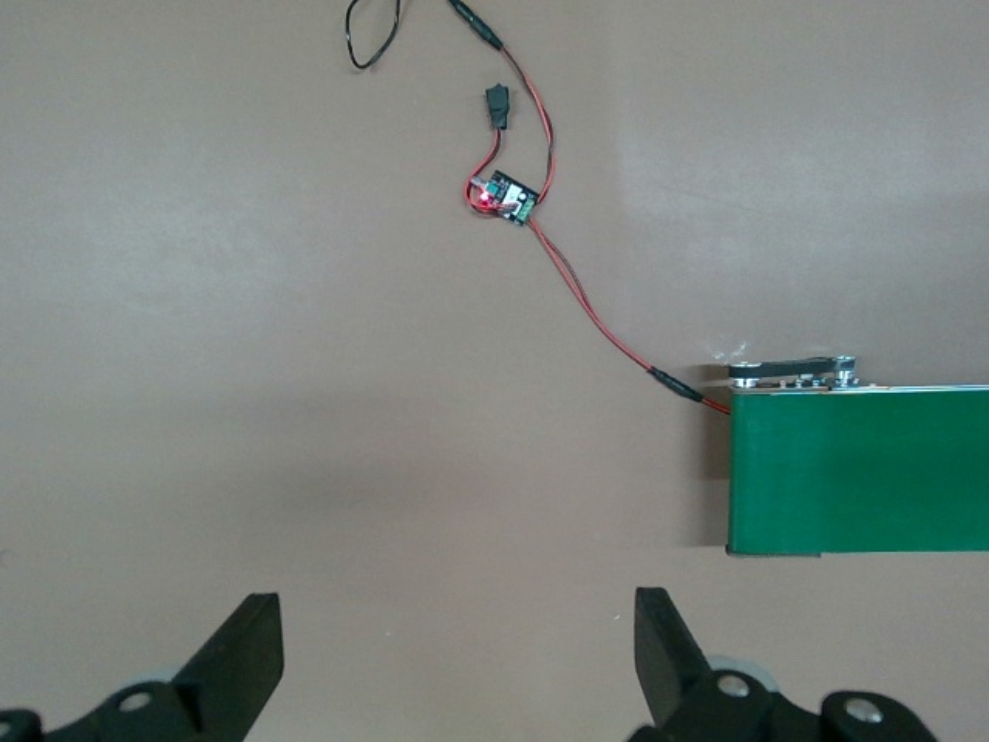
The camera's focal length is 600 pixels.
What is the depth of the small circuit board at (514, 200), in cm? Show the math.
Real size ≈ 4.8 cm
Endpoints: (486, 185), (530, 210)
Size in pixels = √((530 − 486)² + (210 − 185)²) = 51 px
Depth = focal length × real size / size in pixels = 600 × 4.8 / 51 = 56.5 cm
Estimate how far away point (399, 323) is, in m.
0.604
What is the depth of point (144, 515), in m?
0.651
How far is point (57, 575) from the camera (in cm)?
66.7
